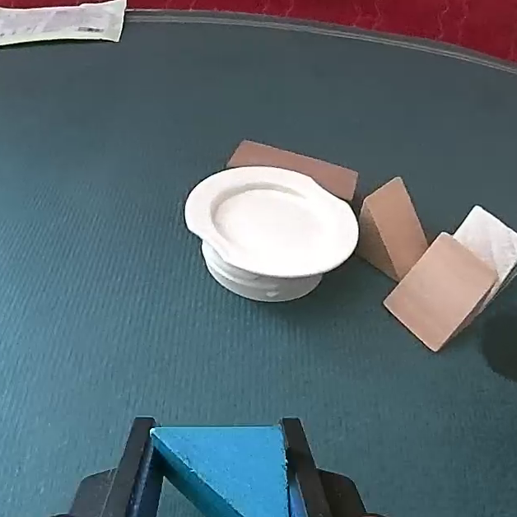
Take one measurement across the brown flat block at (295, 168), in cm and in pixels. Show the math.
Physical size ≈ 6.1 cm
Endpoints: (234, 150), (357, 188)
Size in the image = √((357 - 234)² + (188 - 150)²) = 129 px
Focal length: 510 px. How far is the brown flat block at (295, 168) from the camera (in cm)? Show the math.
Depth = focal length · physical size / size in the image = 510 · 6.1 / 129 = 24.1 cm
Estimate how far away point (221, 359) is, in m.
0.172
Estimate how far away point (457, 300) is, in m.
0.178
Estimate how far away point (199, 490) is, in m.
0.097
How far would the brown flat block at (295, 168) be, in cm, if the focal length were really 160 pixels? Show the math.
Depth = focal length · physical size / size in the image = 160 · 6.1 / 129 = 7.6 cm
